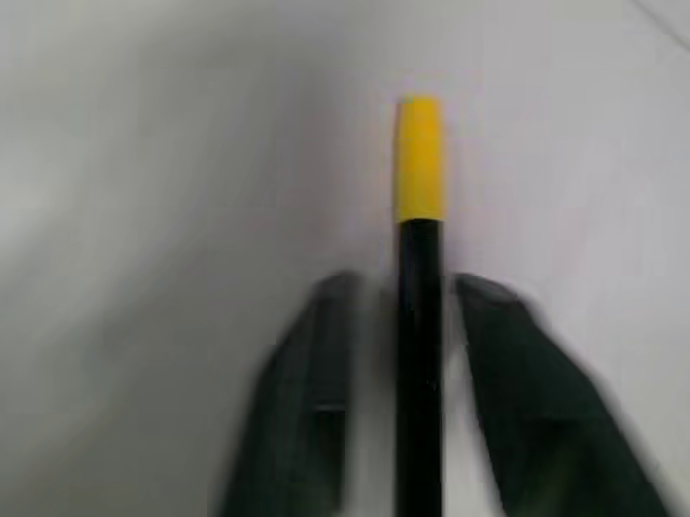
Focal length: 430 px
The cap at <419, 159> sits 10.5 cm from the camera.
The marker at <419, 354> appears at a camera distance of 9.0 cm.
The surface at <459, 140> appears at a camera distance of 11.7 cm.
A string stretched from the surface at <459, 140> to the marker at <419, 354> would measure 6.2 cm.
The surface at <392, 232> is more remote from the camera than the surface at <477, 326> by 3.1 cm.
Looking at the surface at <355, 136> and the surface at <46, 371>, the camera sits closer to the surface at <46, 371>.
The z-distance from the camera to the surface at <440, 497> is 8.3 cm.
